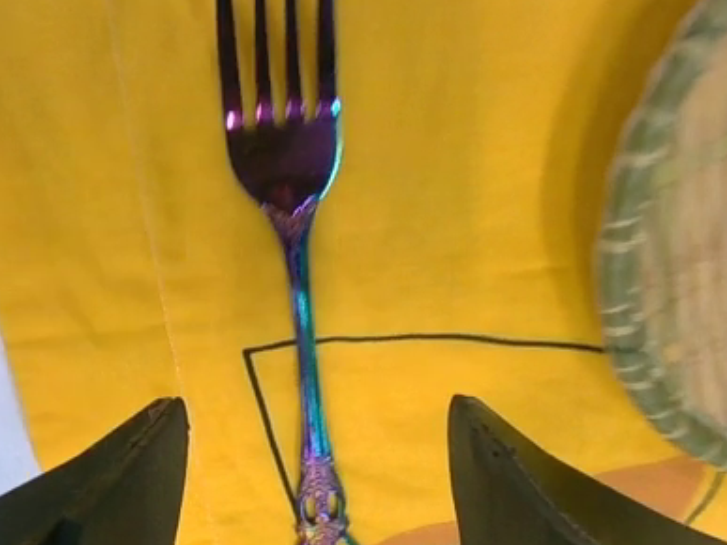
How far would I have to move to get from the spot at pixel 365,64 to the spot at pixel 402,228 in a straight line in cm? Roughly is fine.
4 cm
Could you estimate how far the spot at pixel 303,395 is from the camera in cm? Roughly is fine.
20 cm
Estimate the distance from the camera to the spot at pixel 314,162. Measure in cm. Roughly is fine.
17 cm
